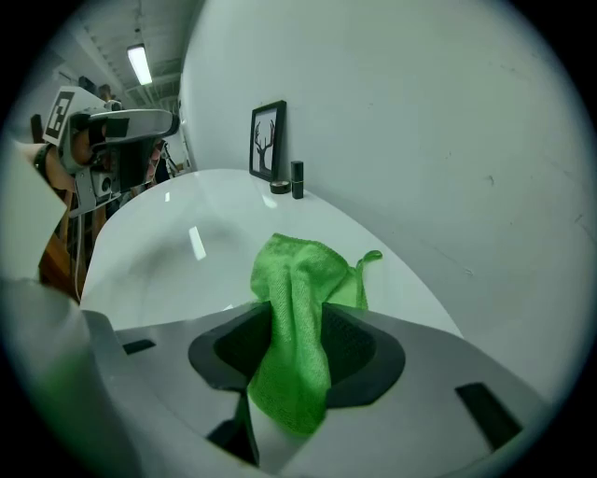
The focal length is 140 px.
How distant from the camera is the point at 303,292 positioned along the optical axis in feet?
0.351

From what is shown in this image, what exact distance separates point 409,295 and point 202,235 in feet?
0.981

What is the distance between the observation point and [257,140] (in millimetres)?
358

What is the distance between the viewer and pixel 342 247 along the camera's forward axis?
18.1 centimetres

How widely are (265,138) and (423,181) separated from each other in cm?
37.2

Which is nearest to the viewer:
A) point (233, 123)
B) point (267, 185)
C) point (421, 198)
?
point (421, 198)

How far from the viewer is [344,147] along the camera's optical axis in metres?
0.213

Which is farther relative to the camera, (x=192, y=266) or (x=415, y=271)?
(x=415, y=271)

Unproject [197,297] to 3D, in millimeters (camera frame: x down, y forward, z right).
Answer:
(67, 130, -113)

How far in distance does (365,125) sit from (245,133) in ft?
1.466

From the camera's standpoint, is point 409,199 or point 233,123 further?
point 233,123

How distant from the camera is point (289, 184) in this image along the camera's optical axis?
1.019ft

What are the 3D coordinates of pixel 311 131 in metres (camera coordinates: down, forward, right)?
(-0.215, 0.246, 0.025)

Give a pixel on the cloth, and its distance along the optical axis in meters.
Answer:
(303, 272), 0.113 meters

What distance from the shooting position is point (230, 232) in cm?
21.1

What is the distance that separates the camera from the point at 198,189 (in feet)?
1.255

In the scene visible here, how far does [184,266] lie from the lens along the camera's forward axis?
0.161m

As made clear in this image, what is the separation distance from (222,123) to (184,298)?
32.96 inches
